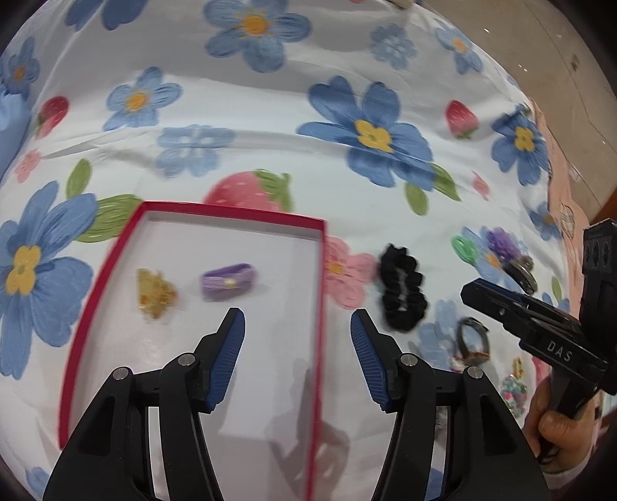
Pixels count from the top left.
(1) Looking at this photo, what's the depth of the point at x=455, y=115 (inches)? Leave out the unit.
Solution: 16.1
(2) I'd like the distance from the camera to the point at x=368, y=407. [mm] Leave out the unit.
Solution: 166
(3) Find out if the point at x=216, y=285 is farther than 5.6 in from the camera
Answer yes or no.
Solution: yes
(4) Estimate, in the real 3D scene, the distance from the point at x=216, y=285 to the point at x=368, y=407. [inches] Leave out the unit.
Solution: 6.6
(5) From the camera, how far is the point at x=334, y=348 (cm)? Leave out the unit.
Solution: 19.4
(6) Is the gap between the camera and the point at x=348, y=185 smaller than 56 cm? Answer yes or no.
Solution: yes
